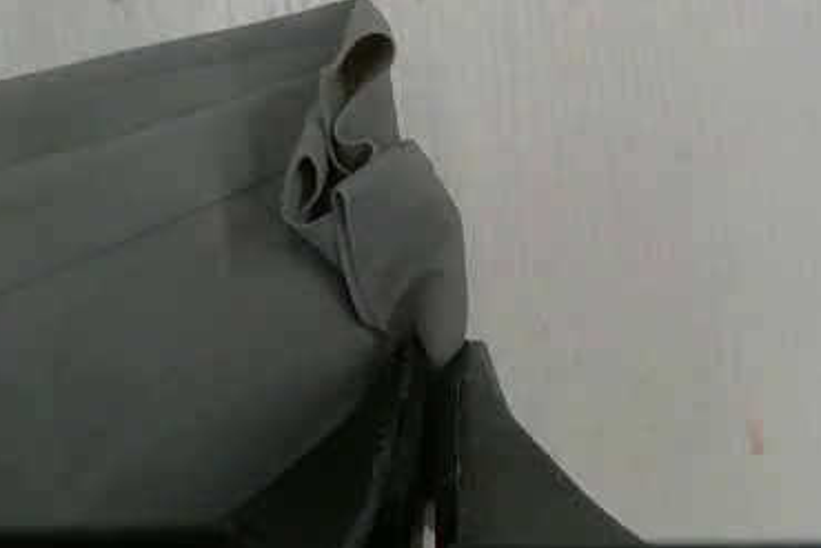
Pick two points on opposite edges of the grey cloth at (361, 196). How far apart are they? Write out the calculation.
Actual size ≈ 2.6 cm
Opposite edges: (291, 223), (433, 170)
Apparent size = √((433 − 291)² + (223 − 170)²) = 152 px
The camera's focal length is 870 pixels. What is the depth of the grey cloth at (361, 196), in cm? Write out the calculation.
Distance from the camera = focal length × actual size / apparent size = 870 × 2.6 / 152 = 14.9 cm
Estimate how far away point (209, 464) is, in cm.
13.6
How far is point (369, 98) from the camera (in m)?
0.141
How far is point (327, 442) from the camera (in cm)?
9.9
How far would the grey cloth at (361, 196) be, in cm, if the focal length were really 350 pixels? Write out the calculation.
Distance from the camera = focal length × actual size / apparent size = 350 × 2.6 / 152 = 6.0 cm
